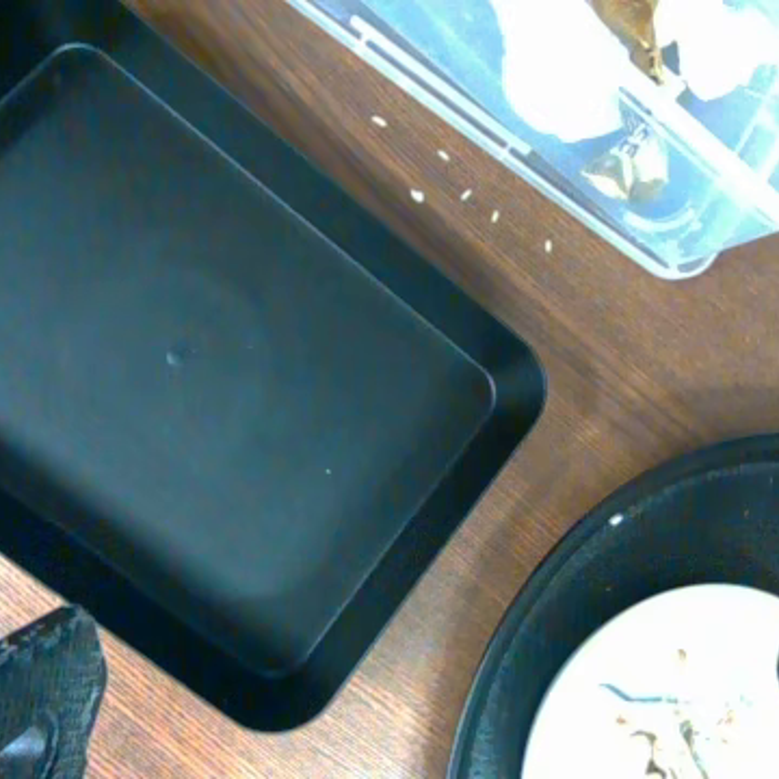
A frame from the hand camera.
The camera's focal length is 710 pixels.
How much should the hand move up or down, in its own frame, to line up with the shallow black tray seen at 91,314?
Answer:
3.0 cm down
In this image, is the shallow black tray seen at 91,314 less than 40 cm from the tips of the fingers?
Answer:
yes
